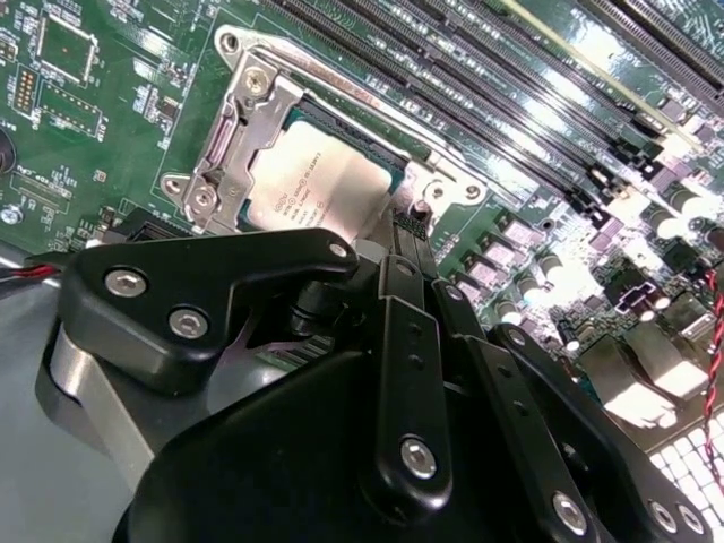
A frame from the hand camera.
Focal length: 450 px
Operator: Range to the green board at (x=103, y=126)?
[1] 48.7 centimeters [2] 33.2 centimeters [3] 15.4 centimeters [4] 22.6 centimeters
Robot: 3
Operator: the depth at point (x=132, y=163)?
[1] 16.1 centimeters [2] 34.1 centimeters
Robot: 1
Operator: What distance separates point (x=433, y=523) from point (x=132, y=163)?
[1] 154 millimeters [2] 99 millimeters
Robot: 1
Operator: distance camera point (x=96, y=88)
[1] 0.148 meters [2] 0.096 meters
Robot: 1
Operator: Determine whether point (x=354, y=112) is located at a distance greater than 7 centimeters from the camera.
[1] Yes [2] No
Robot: 1
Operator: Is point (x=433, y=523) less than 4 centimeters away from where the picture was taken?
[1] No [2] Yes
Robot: 1
